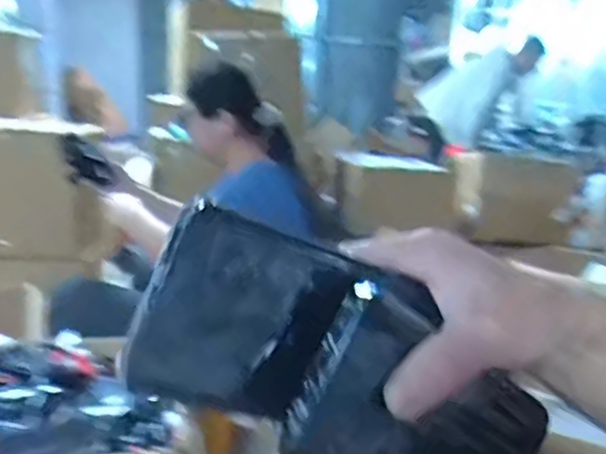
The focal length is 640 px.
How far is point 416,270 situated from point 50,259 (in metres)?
1.998

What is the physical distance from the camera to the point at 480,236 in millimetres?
2848

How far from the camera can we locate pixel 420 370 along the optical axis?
0.296m

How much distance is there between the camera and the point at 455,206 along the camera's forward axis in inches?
104.88

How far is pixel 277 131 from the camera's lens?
5.050ft

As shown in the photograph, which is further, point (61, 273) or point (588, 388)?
point (61, 273)

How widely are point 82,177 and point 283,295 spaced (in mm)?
1510

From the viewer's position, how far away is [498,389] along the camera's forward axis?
338 mm

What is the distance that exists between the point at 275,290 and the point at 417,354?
0.243 ft

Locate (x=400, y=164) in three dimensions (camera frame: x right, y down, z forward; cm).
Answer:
(38.2, -24.6, 251.2)

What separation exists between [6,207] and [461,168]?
61.54 inches

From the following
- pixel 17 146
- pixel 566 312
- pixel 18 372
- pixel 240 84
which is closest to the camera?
pixel 566 312

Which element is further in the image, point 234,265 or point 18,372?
point 18,372

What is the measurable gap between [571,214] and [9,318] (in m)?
2.170

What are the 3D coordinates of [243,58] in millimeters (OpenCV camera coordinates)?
(-206, -593, 2296)

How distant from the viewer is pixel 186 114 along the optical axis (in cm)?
155.6

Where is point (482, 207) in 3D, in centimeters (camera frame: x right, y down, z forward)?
(74.9, -7.9, 264.0)

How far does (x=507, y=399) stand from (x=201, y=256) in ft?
0.614

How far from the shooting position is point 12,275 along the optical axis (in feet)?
6.941

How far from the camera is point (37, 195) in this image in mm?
2069

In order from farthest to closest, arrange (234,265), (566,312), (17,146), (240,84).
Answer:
(17,146) > (240,84) > (566,312) > (234,265)

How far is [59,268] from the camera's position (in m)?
2.147

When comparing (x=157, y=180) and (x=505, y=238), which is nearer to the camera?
(x=157, y=180)
